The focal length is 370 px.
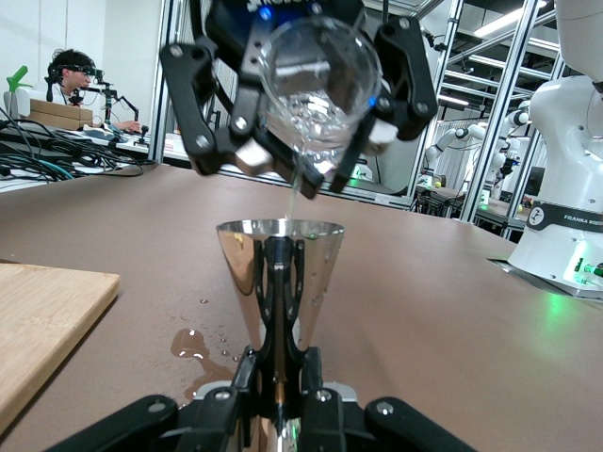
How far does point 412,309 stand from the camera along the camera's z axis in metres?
0.448

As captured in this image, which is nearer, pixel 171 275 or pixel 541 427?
pixel 541 427

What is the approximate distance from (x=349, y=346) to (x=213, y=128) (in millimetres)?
222

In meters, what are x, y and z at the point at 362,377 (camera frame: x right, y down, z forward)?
(0.046, 0.117, 0.288)

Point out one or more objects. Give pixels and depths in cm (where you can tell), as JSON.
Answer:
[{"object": "silver jigger", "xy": [281, 273], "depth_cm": 11.6}, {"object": "small clear glass cup", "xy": [318, 87]}]

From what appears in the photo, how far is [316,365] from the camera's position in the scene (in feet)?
0.466

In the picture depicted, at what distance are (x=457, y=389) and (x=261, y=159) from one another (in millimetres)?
243

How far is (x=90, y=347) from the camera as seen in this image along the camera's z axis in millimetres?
257

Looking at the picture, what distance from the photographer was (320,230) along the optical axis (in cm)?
14.2

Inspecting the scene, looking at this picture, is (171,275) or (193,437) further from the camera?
(171,275)

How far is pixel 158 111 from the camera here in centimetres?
124.7

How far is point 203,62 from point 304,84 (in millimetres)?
63

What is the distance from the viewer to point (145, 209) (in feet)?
2.165

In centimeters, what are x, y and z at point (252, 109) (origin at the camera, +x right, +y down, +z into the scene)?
(-3.0, -6.9, 21.0)

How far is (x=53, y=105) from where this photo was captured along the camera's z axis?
2140 millimetres

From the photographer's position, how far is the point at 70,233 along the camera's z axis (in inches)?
18.51

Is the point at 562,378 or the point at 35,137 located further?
the point at 35,137

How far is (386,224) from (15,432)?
923 millimetres
